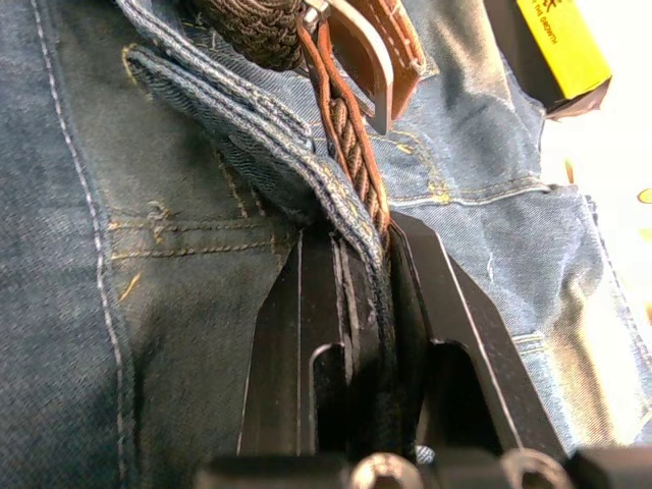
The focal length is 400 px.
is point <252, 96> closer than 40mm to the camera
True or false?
false
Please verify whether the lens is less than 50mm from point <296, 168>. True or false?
false
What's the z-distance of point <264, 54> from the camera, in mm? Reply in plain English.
Point <264, 54> has a depth from the camera of 103mm.
